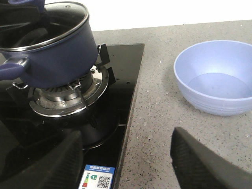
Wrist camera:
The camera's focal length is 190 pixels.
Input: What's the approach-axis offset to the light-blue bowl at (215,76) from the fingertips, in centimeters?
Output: 26.2 cm.
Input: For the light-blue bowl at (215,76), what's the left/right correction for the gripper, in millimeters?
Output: Right: 174 mm.
